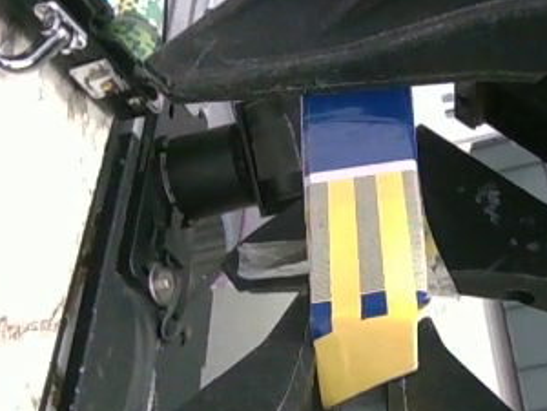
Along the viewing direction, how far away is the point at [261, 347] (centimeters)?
10.7 cm
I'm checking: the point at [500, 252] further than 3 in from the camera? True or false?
true
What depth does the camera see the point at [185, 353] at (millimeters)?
510 mm
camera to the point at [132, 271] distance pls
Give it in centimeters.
46.3 cm
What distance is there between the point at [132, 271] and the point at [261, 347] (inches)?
14.4 in
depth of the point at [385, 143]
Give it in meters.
0.128 m
